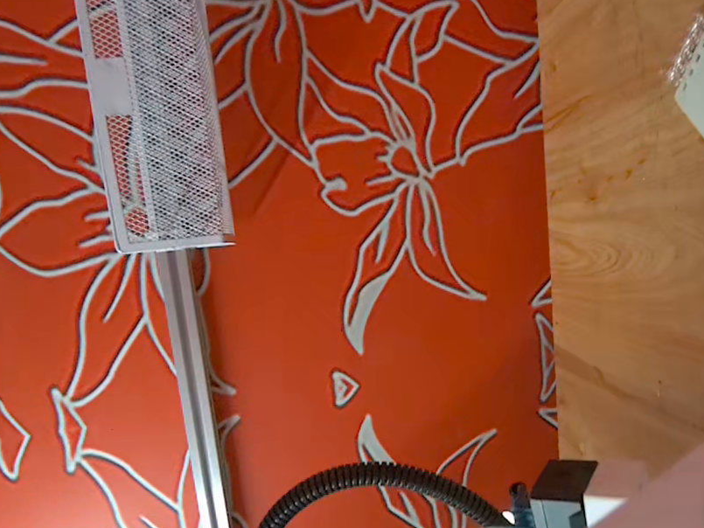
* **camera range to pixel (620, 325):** 520 millimeters
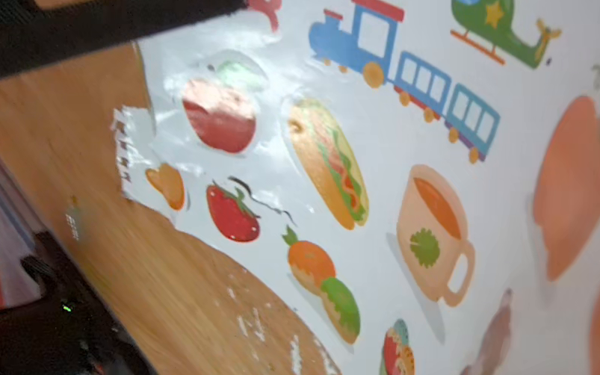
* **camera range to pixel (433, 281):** 151 millimeters
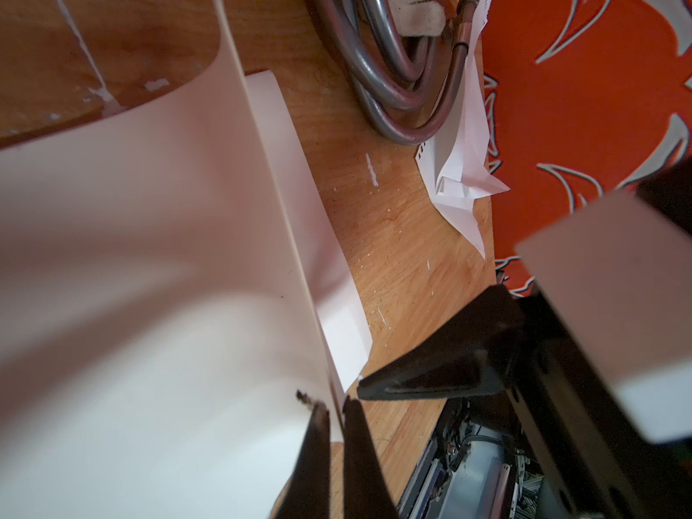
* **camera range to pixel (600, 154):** 527 millimeters
